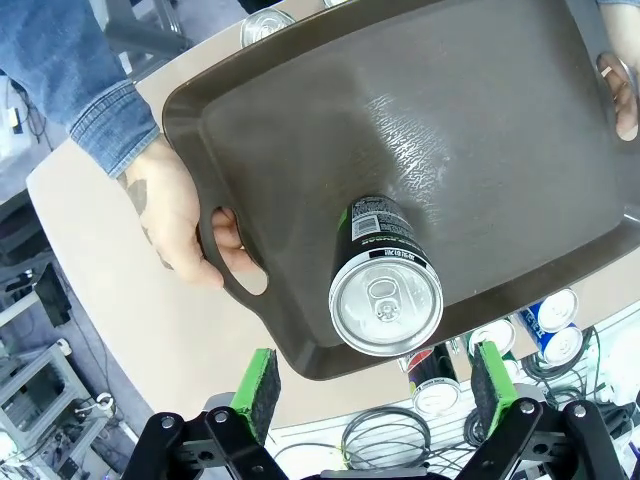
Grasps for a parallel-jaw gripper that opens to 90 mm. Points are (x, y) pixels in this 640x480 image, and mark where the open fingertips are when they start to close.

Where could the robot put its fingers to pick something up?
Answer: [[315, 291], [449, 269]]

